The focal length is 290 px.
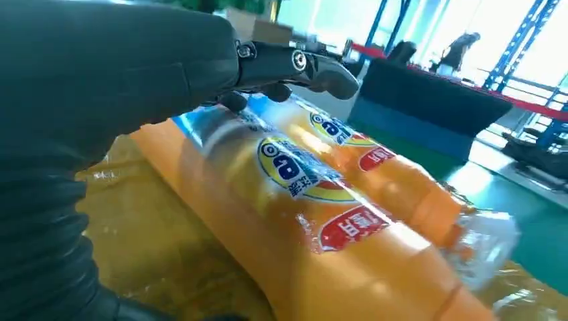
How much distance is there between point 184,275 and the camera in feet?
0.502

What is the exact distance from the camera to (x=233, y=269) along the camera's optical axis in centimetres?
16.5

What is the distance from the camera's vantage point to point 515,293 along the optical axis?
21.2 cm

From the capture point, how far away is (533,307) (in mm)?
204

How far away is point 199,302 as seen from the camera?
14.3 centimetres

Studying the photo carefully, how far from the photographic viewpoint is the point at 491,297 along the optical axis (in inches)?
7.99

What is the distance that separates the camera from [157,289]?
0.142 m

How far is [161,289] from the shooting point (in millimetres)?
143

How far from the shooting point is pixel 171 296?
0.141 meters

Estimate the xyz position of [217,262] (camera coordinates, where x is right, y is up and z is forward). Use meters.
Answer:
(-0.041, -0.058, 0.166)

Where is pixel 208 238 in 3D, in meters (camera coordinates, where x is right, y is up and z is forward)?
(-0.050, -0.048, 0.181)
